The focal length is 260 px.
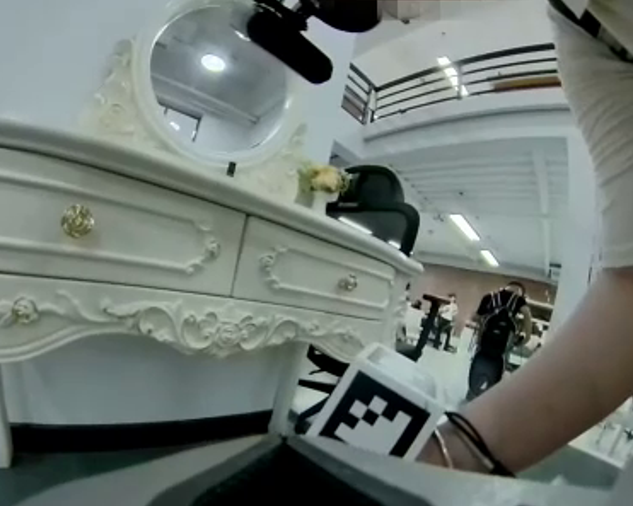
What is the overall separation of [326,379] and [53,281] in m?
1.354

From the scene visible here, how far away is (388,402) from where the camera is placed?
13.4cm

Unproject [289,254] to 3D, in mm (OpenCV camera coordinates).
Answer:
(-42, 2, 403)

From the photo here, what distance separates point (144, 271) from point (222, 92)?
2.327 ft

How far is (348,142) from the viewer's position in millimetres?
3289

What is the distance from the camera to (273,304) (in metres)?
0.394

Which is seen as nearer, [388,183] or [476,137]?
[388,183]

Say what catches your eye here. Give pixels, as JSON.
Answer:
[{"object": "round mirror", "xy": [217, 74]}]

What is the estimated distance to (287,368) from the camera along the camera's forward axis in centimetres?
88.0

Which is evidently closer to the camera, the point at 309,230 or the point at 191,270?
the point at 191,270

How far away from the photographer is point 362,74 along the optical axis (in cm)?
351.4

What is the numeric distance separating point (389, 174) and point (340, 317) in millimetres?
731

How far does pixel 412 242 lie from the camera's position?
903mm

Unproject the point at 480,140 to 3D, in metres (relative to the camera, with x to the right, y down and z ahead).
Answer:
(1.637, -1.181, 2.397)

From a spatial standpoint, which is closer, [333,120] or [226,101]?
[226,101]

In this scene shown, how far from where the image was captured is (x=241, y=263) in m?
0.356

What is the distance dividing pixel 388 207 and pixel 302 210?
0.641 m

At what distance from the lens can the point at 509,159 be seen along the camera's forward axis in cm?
281.2
